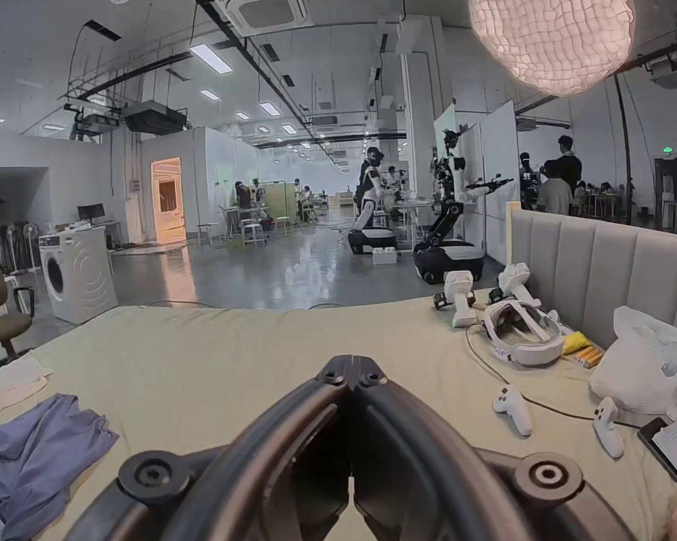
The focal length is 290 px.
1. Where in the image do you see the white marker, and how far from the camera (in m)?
white marker not found
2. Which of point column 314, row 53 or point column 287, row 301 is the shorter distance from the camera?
point column 287, row 301
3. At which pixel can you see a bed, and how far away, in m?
column 238, row 349, 0.87 m
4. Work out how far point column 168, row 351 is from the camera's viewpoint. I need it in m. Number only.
0.84
